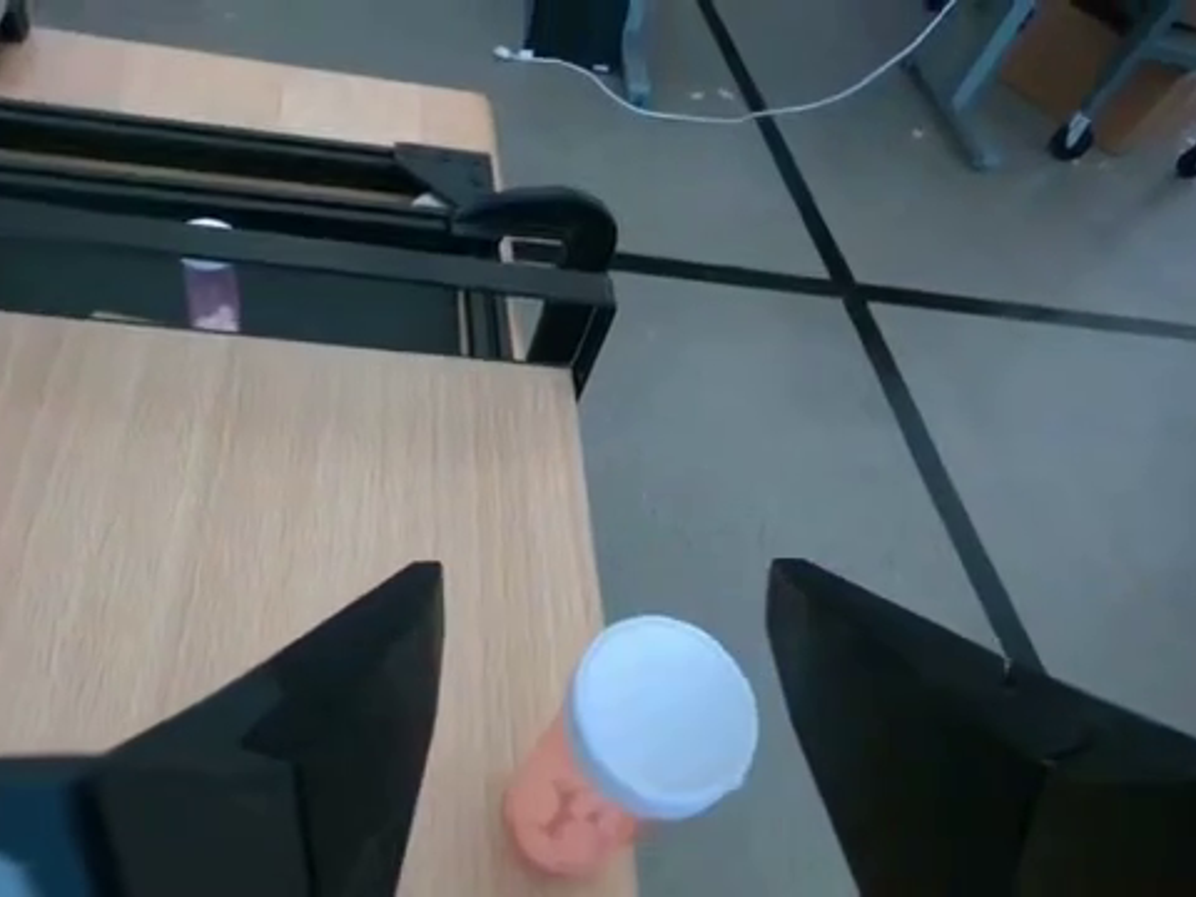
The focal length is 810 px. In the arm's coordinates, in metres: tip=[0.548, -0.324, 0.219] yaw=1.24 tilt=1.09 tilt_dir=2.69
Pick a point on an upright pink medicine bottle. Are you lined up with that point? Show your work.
Upright pink medicine bottle: pixel (654, 723)
Where the gripper would land, going straight down: (516, 744)
Offset right in the picture ≈ 0.010 m
Offset up in the picture ≈ -0.014 m (as if seen from straight overhead; perspective puts the point's pixel above the landing spot)
Picture right, in the arm's axes = (cos(yaw), sin(yaw)) = (cos(1.24), sin(1.24)) = (0.325, 0.946)
Picture up, in the arm's axes = (-sin(yaw), cos(yaw)) = (-0.946, 0.325)
Move = offset right × picture right + offset up × picture up = 0.010 × (0.325, 0.946) + (-0.014) × (-0.946, 0.325) = (0.016, 0.005) m
New position = tip + move = (0.548, -0.324) + (0.016, 0.005) = (0.564, -0.319) m
Distance to move = √(0.016² + 0.005²) = 0.017 m
Lined up (within 0.02 m)? 0.017 < 0.02, so yes
